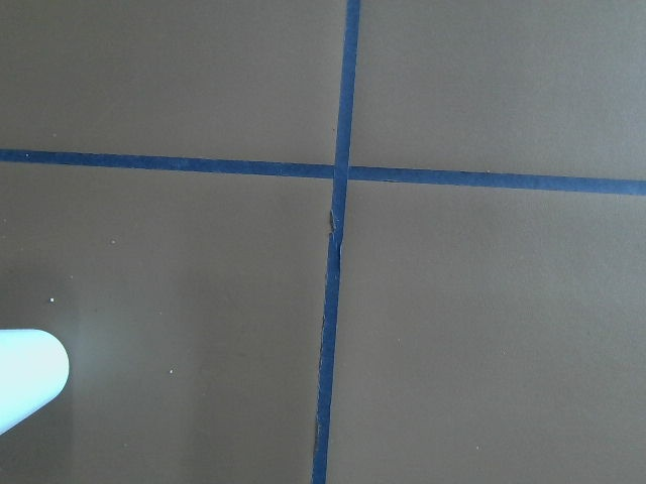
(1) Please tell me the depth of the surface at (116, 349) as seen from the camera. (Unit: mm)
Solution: around 353 millimetres
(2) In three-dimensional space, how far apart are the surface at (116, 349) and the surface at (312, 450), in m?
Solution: around 0.165 metres
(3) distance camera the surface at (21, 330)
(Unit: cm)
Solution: around 33.8 centimetres
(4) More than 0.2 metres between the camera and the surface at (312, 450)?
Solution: yes
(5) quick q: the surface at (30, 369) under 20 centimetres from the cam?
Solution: no
